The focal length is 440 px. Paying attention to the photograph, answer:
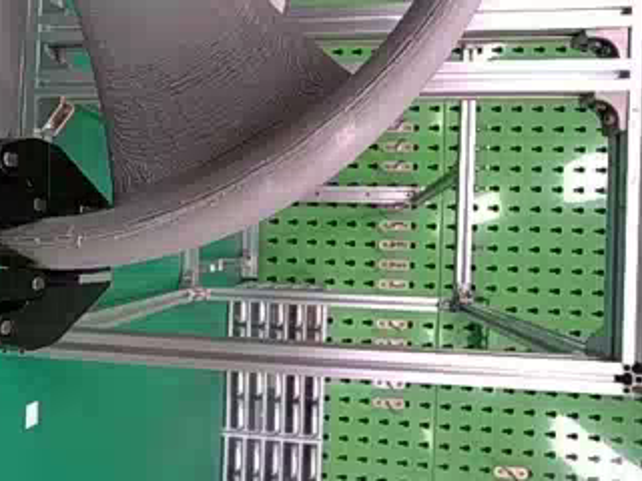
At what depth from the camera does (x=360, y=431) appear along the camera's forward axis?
1.103 meters

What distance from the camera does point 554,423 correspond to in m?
1.092

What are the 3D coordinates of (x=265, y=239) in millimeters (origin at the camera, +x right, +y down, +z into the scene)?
(-146, -2, 1126)

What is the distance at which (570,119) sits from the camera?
1109 millimetres

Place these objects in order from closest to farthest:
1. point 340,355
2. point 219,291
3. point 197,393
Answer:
point 340,355, point 219,291, point 197,393

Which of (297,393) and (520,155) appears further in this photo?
(520,155)

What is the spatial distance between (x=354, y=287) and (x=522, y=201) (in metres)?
0.465

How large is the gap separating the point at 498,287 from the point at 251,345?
3.091 ft

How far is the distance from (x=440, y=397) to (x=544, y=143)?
68.1 centimetres

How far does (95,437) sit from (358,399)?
781mm

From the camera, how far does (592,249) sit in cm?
109.8

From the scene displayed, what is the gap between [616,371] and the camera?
11.03 inches

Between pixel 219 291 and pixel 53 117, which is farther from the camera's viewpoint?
pixel 219 291

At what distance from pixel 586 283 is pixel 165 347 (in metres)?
1.097

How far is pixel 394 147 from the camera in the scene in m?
1.123

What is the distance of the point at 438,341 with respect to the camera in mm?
1101

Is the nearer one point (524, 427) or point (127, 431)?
point (127, 431)

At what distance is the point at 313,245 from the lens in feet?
3.681

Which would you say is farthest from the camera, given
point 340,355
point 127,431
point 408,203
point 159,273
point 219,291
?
point 408,203

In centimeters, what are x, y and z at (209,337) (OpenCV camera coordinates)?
(-7.9, 6.9, 30.1)

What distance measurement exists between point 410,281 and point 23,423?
91.4 cm

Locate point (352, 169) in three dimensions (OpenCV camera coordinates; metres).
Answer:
(0.077, -0.182, 1.125)

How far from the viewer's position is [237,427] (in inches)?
37.68
